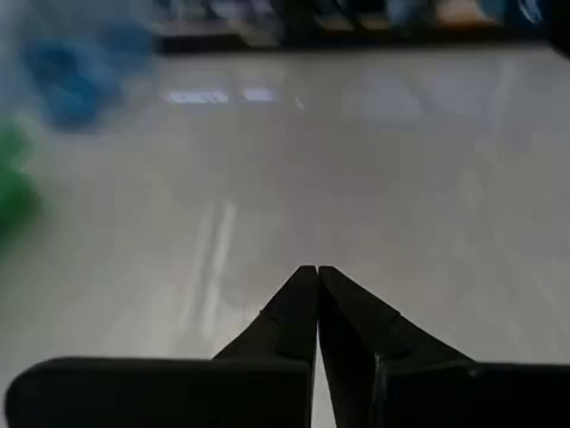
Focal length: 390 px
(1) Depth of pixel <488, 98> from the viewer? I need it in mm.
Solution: Approximately 427 mm.
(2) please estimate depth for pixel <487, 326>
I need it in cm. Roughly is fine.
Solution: Approximately 22 cm.
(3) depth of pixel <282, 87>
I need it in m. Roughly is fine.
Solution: Approximately 0.46 m.
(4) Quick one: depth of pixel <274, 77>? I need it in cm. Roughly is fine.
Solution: Approximately 49 cm.
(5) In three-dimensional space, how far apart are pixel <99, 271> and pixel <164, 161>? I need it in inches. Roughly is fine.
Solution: Approximately 5 in.
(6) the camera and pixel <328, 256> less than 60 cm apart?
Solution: Yep.
